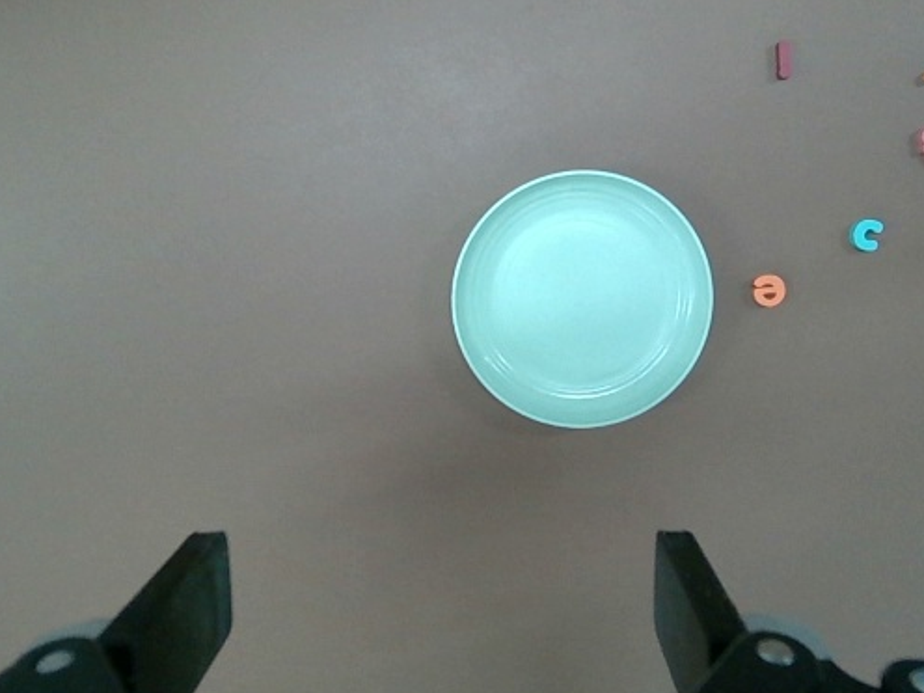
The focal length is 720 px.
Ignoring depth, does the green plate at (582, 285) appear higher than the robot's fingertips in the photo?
yes
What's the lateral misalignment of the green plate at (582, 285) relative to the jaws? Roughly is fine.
right: 8 centimetres
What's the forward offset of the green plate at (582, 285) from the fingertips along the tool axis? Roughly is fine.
around 40 centimetres
